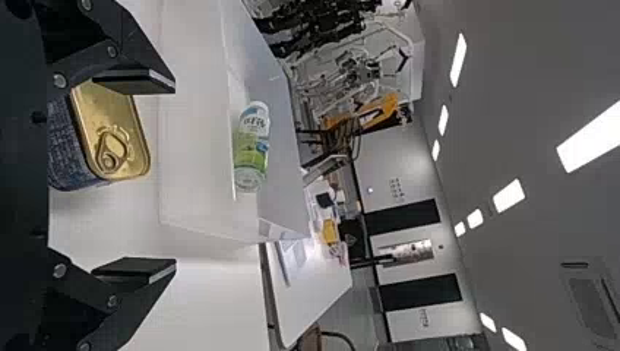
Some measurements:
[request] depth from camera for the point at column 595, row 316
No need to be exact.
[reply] 300 centimeters
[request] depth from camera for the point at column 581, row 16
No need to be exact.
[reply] 253 centimeters
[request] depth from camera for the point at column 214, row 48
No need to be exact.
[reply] 35 centimeters
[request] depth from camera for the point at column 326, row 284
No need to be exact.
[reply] 132 centimeters
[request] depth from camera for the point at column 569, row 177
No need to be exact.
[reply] 301 centimeters
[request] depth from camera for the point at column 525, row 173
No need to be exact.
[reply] 380 centimeters
